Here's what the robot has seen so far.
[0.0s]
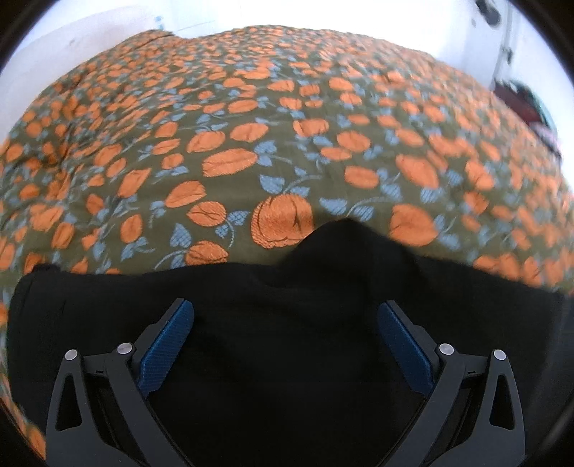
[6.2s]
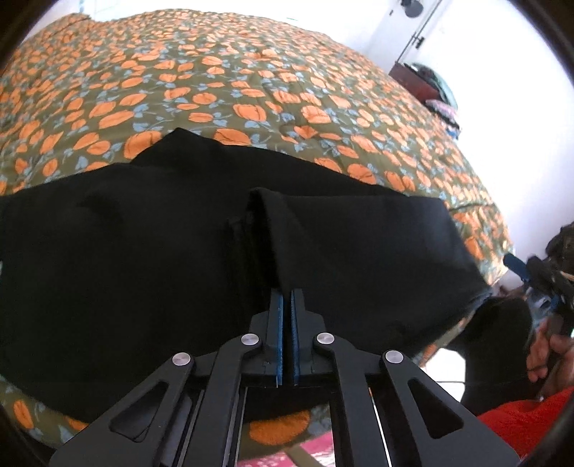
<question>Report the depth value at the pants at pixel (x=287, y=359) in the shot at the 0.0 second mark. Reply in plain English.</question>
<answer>Close to 0.09m.</answer>
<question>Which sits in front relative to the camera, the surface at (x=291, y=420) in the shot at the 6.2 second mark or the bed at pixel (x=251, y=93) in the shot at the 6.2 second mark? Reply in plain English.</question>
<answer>Looks like the surface at (x=291, y=420) in the shot at the 6.2 second mark.</answer>
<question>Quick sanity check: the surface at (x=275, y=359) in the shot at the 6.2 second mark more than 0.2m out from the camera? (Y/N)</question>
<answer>N</answer>
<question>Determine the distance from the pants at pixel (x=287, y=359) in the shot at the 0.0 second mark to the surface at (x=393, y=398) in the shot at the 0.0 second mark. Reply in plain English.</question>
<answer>Roughly 0.05m.</answer>
